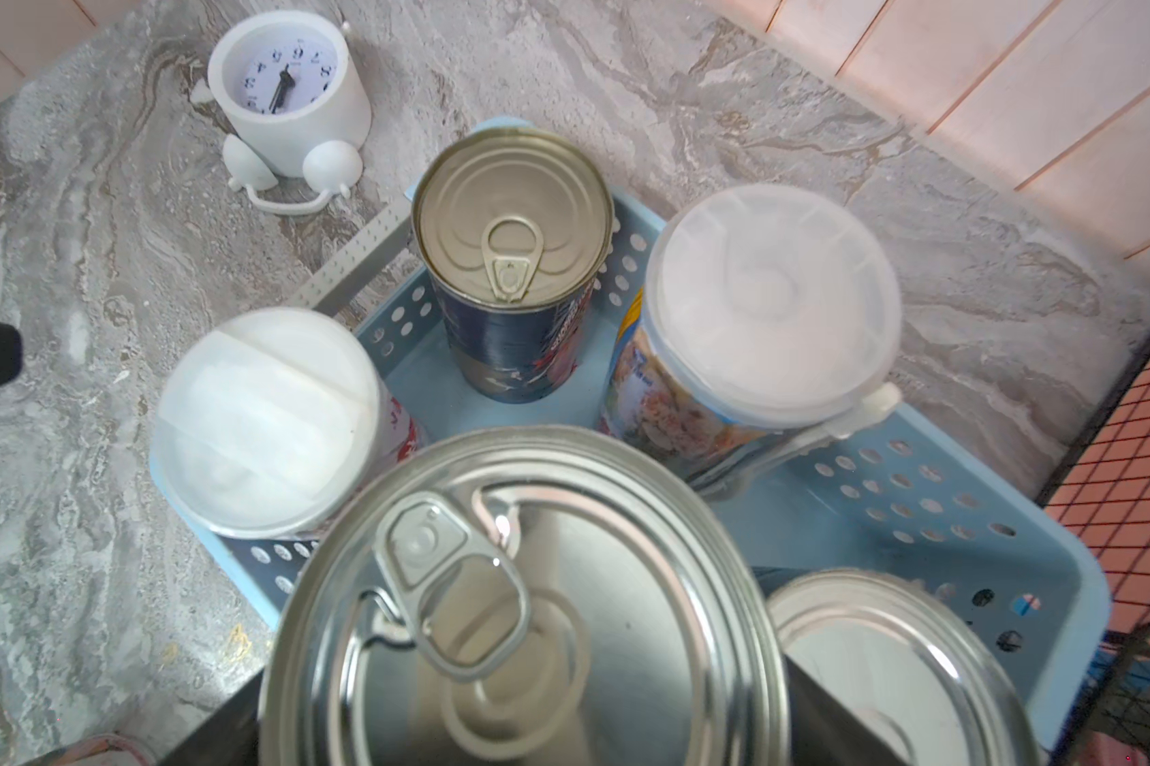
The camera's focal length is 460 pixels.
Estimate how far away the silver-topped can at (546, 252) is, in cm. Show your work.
Actual size ≈ 6.9 cm
Edges: (434, 288), (612, 232)
Apparent size = √((612 − 434)² + (288 − 232)²) = 187 px
Distance from the camera = focal length × actual size / apparent size = 460 × 6.9 / 187 = 17.0 cm
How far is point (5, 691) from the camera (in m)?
0.226
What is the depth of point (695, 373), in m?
0.117
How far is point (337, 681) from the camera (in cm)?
7.3
